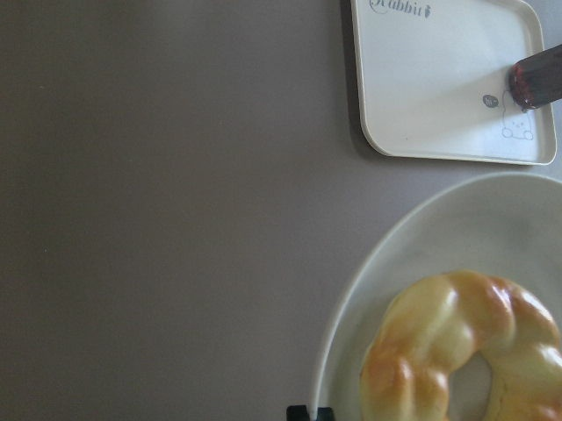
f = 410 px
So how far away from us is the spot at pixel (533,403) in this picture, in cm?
18.0 cm

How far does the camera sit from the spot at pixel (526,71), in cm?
49.0 cm

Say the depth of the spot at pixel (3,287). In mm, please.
265 mm

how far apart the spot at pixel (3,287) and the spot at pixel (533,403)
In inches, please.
12.1 in

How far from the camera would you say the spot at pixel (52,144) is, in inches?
11.3 in

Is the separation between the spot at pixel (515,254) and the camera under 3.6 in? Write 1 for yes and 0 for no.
0

